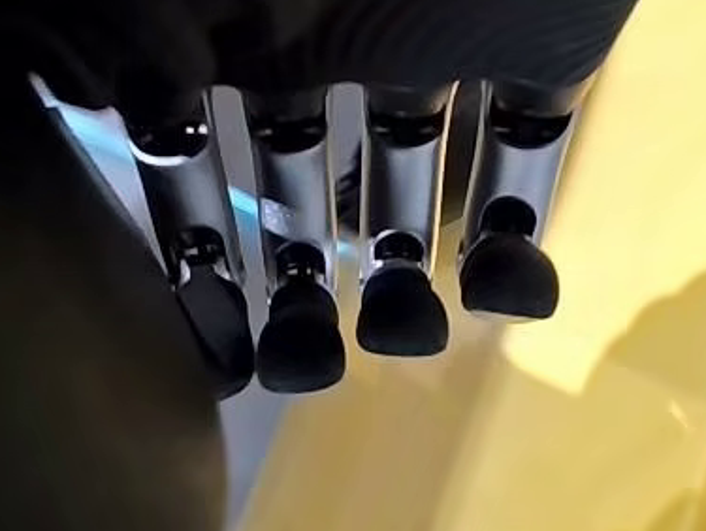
From the lens, the surface at x=63, y=183 is about 2.6 in away.
The surface at x=513, y=445 and the surface at x=563, y=49 are 6.1 in apart.
The surface at x=622, y=409 lies at roughly 6.4 in from the camera.
The distance separating the surface at x=622, y=409 and the surface at x=684, y=63 is roughly 4.0 in.
In the comparison between the surface at x=563, y=49 and the surface at x=673, y=388, the closer to the camera is the surface at x=563, y=49.
The distance from the camera to the surface at x=51, y=123 is 2.7 in.
The vector from the surface at x=63, y=183 to the surface at x=673, y=388 has a length of 5.7 in.
In camera coordinates, the surface at x=513, y=445 has a depth of 7.8 in.
